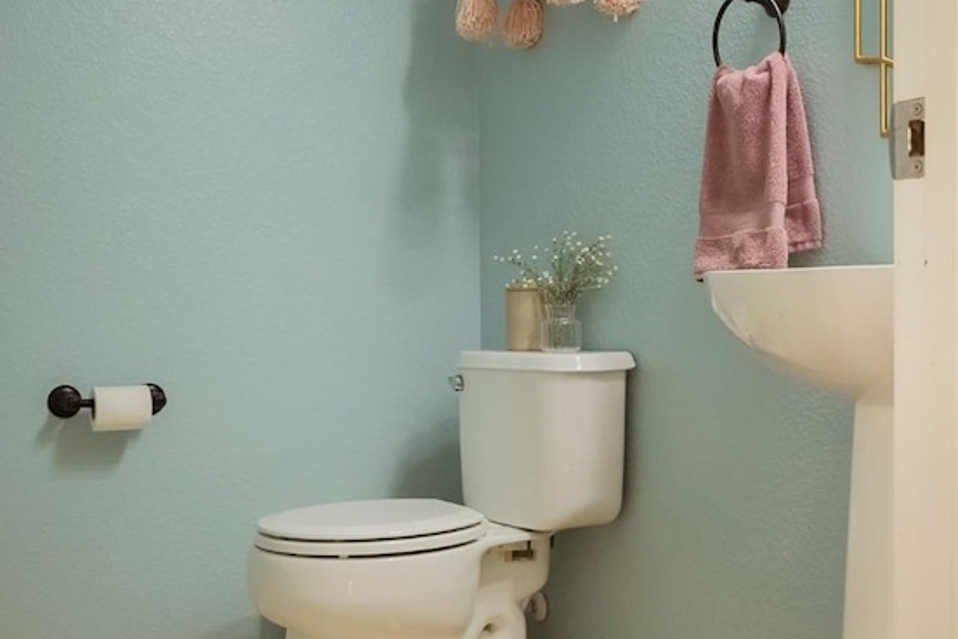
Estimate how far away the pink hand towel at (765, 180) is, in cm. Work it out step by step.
Edges: (725, 66), (751, 271)
Real span ≈ 34.0 cm
Apparent span = √((751 - 725)² + (271 - 66)²) = 207 px
Focal length ≈ 1230 px
Depth = focal length × real span / apparent span = 1230 × 34.0 / 207 = 202.0 cm
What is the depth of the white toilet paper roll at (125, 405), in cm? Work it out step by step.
Edges: (92, 408), (152, 408)
Real span ≈ 12.0 cm
Apparent span = 152 - 92 = 60 px
Depth = focal length × real span / apparent span = 1230 × 12.0 / 60 = 246.0 cm
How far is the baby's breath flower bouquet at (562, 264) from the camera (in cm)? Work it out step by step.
Edges: (506, 286), (612, 251)
Real span ≈ 22.6 cm
Apparent span = √((612 - 506)² + (286 - 251)²) = 112 px
Depth = focal length × real span / apparent span = 1230 × 22.6 / 112 = 248.2 cm
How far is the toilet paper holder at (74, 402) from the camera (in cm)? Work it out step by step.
Edges: (46, 402), (167, 400)
Real span ≈ 24.1 cm
Apparent span = √((167 - 46)² + (402 - 400)²) = 121 px
Depth = focal length × real span / apparent span = 1230 × 24.1 / 121 = 245.0 cm
